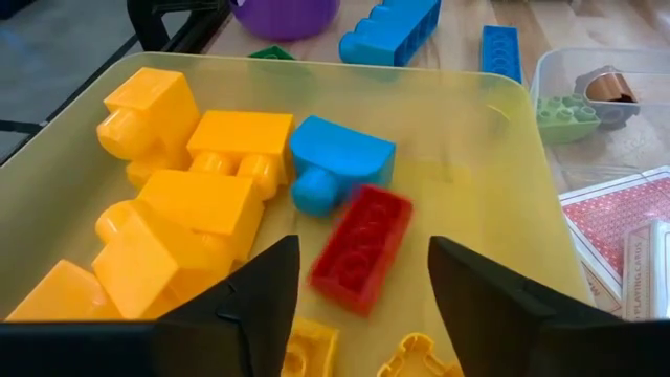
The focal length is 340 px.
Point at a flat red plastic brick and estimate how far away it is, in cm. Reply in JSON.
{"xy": [360, 246], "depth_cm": 17.5}
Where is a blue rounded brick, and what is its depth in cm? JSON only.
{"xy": [335, 162], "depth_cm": 20.0}
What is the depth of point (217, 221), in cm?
17.6
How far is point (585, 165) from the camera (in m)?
0.236
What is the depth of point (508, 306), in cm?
6.6
